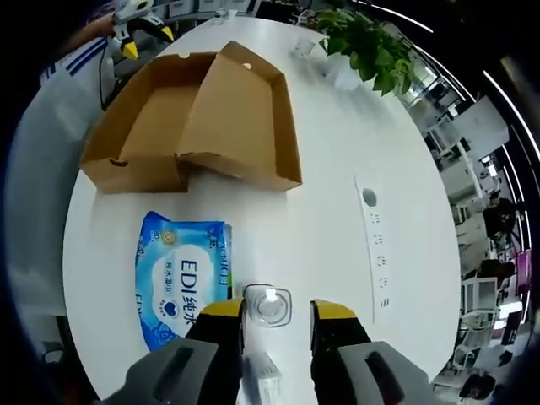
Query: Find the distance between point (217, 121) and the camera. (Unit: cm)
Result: approximately 19.9cm
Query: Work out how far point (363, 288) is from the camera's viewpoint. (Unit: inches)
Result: approximately 10.5in
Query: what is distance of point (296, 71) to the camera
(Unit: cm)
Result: approximately 42.4cm
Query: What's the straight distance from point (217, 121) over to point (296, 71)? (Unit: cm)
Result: approximately 42.7cm
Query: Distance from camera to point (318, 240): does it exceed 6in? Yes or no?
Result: yes
